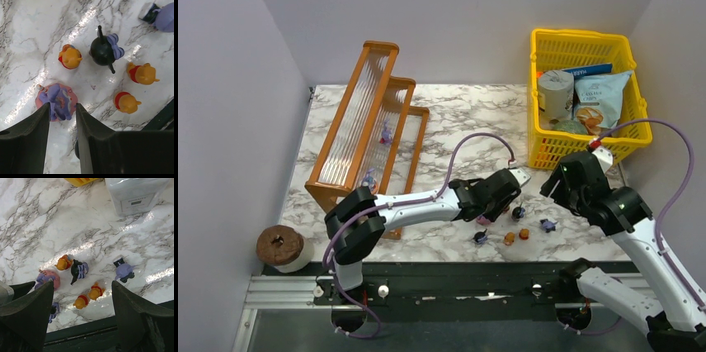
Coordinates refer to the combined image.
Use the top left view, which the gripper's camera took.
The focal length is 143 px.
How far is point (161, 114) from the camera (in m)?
0.232
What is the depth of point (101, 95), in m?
0.227
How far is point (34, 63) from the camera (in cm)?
22.2
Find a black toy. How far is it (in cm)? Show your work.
Pixel: (102, 51)
Edge pixels: (99, 64), (114, 33)
Span in pixels = sqrt((114 - 99)**2 + (64 - 33)**2) = 34 px
True span ~ 4.0 cm
Distance from the camera = focal length * true span / span in pixels = 143 * 4.0 / 34 = 16.8 cm
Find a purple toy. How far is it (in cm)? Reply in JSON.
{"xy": [169, 16], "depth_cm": 17.5}
